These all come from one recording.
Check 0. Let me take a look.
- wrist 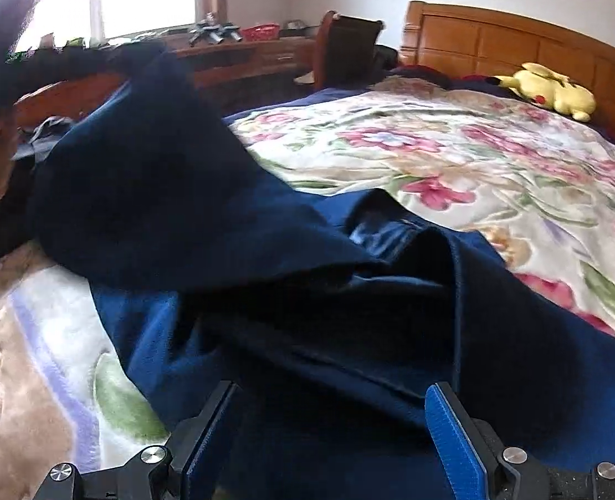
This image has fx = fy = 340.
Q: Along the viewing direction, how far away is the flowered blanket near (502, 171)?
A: approximately 0.533 metres
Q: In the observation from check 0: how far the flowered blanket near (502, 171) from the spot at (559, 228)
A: approximately 0.194 metres
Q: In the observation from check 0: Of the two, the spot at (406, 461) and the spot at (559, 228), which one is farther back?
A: the spot at (559, 228)
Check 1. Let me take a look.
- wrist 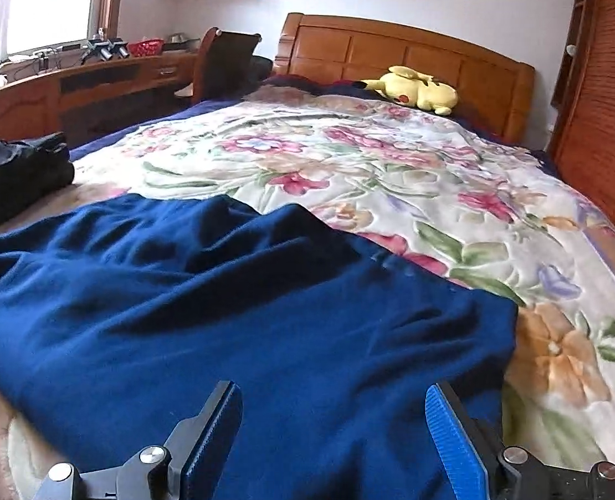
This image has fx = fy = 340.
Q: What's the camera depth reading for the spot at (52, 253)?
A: approximately 0.295 metres
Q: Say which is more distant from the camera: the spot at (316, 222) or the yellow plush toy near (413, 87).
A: the yellow plush toy near (413, 87)
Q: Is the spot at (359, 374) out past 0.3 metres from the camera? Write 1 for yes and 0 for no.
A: 0
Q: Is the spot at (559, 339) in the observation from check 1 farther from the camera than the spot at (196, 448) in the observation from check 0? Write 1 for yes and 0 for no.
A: 1
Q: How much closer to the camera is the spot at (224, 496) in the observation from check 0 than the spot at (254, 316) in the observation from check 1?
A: 0.109 metres
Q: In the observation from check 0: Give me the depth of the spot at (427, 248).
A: approximately 0.196 metres
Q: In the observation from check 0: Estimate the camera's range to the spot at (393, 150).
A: approximately 0.588 metres
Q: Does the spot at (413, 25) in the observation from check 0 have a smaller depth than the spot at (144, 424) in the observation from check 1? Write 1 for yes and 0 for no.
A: 0
